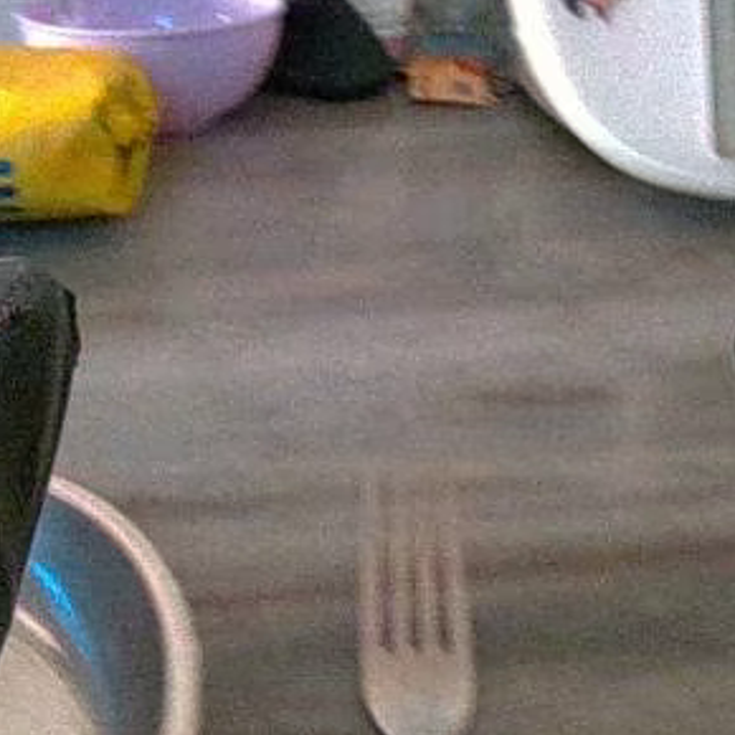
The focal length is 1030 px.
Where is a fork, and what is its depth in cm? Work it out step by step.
Location: (419, 672)
Edges: (358, 684), (477, 684)
Apparent span = 477 - 358 = 119 px
Real span ≈ 2.4 cm
Depth = focal length × real span / apparent span = 1030 × 2.4 / 119 = 20.8 cm
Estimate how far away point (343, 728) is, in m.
0.194
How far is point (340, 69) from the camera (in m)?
0.564
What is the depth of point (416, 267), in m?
0.378
